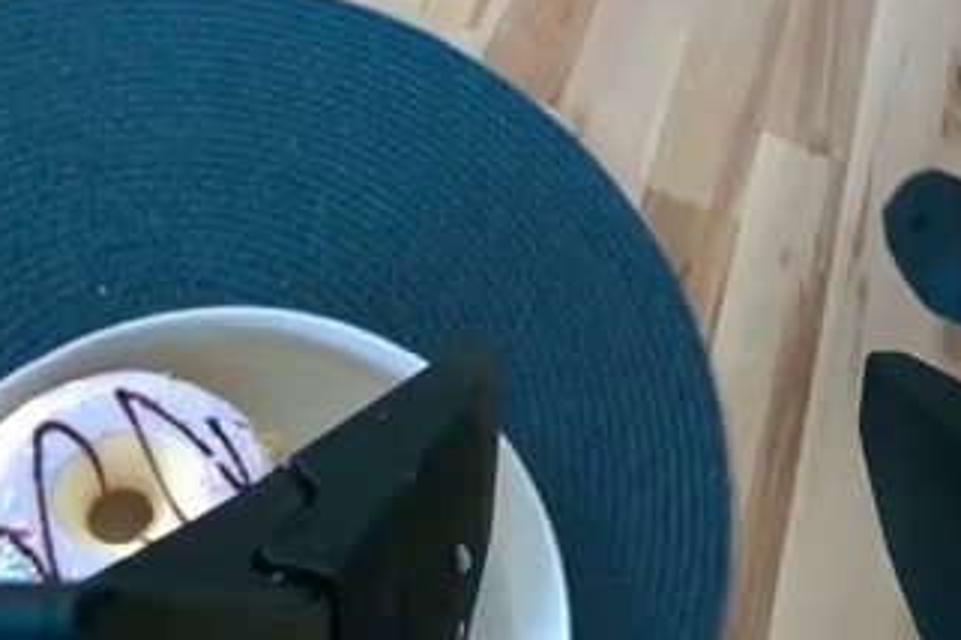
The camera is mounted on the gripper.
Using the camera on my hand, how far up or down is the white-iced donut at [115, 497] from where I point in millimeters? Offset is 110 mm down.
Give me the side offset to the white-iced donut at [115, 497], measured from the fingertips. Use millimeters. 153 mm to the left to line up with the white-iced donut at [115, 497].
Given the gripper's current pointing direction, how far ahead of the fingertips is the white-iced donut at [115, 497] in millimeters? Around 135 mm to go.
